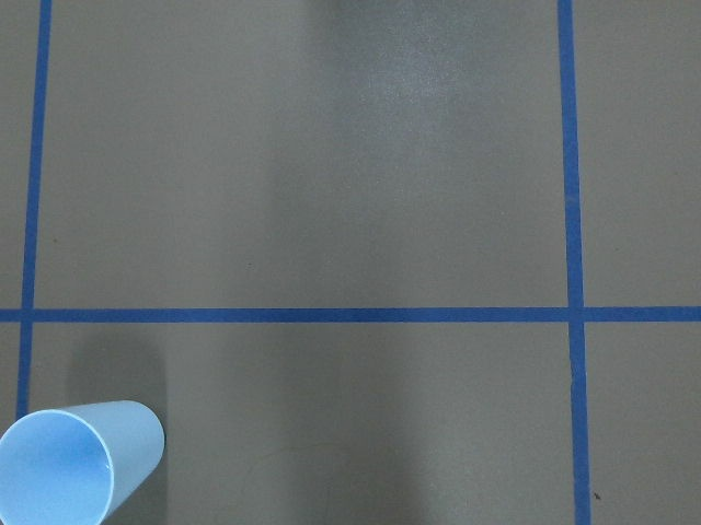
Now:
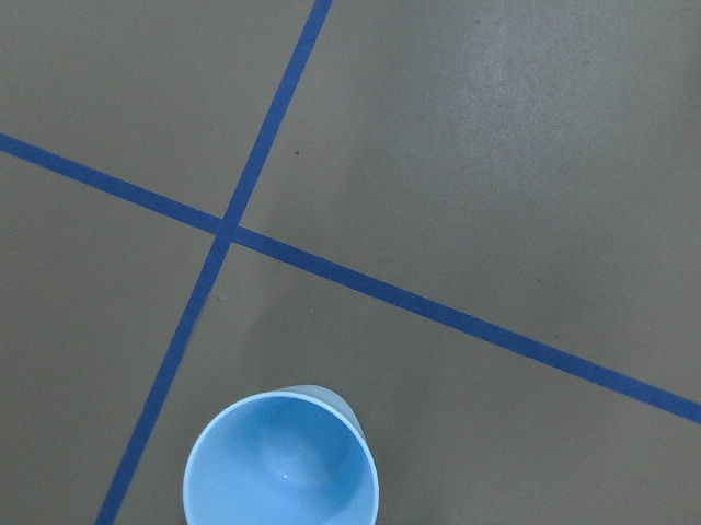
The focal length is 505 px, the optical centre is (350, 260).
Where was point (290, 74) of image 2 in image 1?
[32, 187]
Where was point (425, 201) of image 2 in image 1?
[153, 240]
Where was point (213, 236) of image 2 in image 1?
[19, 323]
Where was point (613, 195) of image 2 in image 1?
[280, 182]
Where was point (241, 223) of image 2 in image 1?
[34, 306]
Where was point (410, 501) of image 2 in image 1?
[215, 458]
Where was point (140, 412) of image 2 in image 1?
hidden
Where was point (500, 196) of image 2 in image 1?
[202, 215]
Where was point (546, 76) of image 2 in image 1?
[205, 116]
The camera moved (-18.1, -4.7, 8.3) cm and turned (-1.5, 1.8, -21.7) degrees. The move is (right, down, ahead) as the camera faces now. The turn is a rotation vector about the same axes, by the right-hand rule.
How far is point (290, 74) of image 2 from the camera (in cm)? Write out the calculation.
In image 1: (32, 187)
Lens distortion: small
Corrected for the turn = (32, 187) rotated by (1.5, -1.8, 21.7) degrees = (61, 54)
Shift in x = 61 - 290 = -229 px
Pixels from centre = 61 - 350 = -289 px
Depth = (focal length * move right - pixels from centre * move ahead) / shift = (505 * (-18.1) - (-289) * 8.3) / (-229) = (-9140.5 - (-2398.7)) / (-229) = -6741.8 / (-229) = 29.4 cm
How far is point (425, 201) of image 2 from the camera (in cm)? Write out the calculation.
In image 1: (153, 240)
Lens distortion: small
Corrected for the turn = (153, 240) rotated by (1.5, -1.8, 21.7) degrees = (158, 151)
Shift in x = 158 - 425 = -267 px
Pixels from centre = 158 - 350 = -192 px
Depth = (focal length * move right - pixels from centre * move ahead) / shift = (505 * (-18.1) - (-192) * 8.3) / (-267) = (-9140.5 - (-1593.6)) / (-267) = -7546.9 / (-267) = 28.3 cm
